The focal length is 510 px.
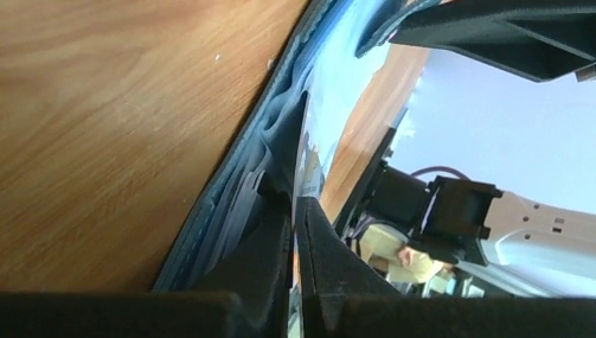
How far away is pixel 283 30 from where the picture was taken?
4.43 inches

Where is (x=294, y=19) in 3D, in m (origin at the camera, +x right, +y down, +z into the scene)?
(-0.001, -0.035, 0.116)

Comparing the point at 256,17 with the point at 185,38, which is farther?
the point at 256,17

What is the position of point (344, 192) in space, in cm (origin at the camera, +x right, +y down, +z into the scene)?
(4.1, 2.0, 45.4)

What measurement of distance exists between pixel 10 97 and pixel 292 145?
3.66 inches

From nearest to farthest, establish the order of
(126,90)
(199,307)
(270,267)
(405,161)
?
(199,307) → (126,90) → (270,267) → (405,161)

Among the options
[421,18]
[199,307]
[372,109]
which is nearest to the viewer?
[199,307]

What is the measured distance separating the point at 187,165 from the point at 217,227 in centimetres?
2.5

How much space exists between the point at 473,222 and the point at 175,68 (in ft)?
1.619

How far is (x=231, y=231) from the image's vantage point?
12.4 cm

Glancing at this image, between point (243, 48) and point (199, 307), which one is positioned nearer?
point (199, 307)

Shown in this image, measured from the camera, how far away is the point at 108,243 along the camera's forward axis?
3.23 inches

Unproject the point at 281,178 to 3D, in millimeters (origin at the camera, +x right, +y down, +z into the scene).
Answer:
(-4, 2, 135)

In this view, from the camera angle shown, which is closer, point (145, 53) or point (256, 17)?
point (145, 53)

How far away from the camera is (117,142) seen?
0.232ft

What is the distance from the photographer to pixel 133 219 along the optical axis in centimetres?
8.6

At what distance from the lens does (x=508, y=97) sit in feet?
2.632

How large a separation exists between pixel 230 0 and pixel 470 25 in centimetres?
11.5

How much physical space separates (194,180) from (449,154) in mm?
831

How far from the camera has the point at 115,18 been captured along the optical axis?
5.8 cm

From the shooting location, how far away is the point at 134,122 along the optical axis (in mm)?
72

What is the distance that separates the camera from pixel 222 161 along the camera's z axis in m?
0.115
